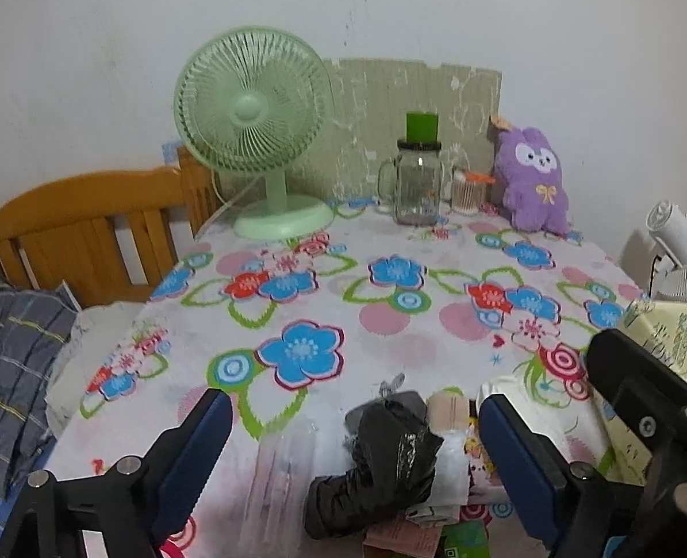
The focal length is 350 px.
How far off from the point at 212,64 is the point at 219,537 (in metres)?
0.501

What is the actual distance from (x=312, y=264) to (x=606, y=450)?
1.344 ft

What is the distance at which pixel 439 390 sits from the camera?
0.284 metres

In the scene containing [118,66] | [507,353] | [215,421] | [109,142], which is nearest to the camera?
[215,421]

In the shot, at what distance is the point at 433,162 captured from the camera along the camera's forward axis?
1.768 feet

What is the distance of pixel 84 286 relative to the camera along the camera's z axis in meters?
0.777

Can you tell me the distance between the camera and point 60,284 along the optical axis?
0.769 m

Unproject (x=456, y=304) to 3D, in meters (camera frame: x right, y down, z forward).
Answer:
(0.129, 0.029, 0.390)

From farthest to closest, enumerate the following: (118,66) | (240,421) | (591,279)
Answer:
1. (118,66)
2. (591,279)
3. (240,421)

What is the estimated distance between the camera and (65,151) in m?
0.621

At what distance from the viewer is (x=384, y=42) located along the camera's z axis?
55.1 cm

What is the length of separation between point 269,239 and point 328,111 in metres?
0.220

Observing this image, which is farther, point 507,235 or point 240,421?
point 507,235

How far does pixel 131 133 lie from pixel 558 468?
0.840m

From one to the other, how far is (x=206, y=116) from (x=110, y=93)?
0.405 meters

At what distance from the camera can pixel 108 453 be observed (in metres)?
0.221

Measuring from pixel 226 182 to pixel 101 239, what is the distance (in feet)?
1.197

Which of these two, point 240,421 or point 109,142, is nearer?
point 240,421

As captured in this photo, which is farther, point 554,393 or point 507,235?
point 507,235

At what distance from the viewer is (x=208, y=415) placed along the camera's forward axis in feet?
0.305

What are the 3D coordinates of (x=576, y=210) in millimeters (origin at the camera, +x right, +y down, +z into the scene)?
(551, -172, 698)

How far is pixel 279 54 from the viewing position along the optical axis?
383mm

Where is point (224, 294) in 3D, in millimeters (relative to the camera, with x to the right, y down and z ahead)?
(-148, 18, 423)
